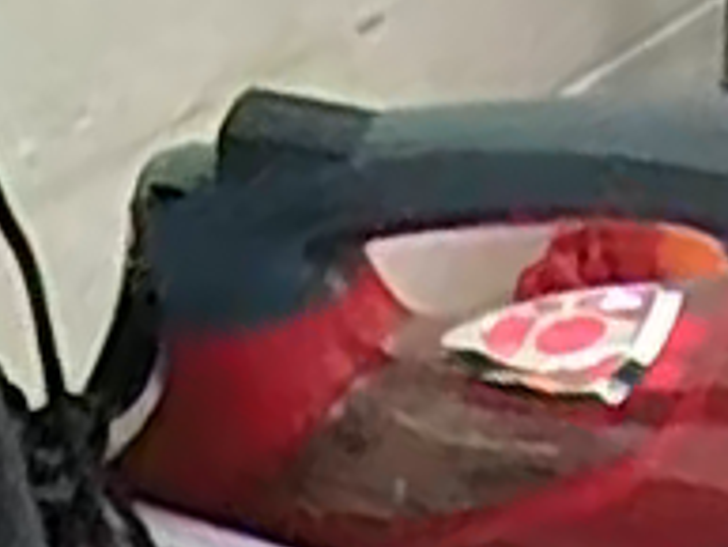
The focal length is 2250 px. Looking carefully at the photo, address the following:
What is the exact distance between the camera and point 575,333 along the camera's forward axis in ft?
1.86

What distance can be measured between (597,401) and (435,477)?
53 mm

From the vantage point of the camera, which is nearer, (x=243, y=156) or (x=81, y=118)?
(x=243, y=156)

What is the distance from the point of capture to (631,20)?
1.23m

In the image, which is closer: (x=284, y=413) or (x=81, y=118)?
(x=284, y=413)

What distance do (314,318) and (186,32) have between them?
432 millimetres

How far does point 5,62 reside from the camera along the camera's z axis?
2.990 ft

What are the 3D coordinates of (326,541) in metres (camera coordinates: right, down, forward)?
(-0.009, 0.067, 0.573)

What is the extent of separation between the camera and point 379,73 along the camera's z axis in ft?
3.66

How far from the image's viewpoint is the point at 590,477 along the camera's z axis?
21.57 inches

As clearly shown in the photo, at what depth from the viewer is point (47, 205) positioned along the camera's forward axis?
3.070 feet

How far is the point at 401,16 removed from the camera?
111.7 centimetres

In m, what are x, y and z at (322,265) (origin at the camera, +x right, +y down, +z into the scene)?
(-0.010, -0.002, 0.567)

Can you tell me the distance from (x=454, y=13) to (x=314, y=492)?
579mm

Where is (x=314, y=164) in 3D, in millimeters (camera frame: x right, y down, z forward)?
(-12, -27, 557)

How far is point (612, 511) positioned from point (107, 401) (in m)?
0.13

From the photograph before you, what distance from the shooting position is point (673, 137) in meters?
0.53

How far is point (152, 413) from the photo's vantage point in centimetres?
58.5

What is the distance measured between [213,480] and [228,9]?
0.45 metres

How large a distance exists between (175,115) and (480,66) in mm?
244

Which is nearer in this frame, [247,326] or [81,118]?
[247,326]
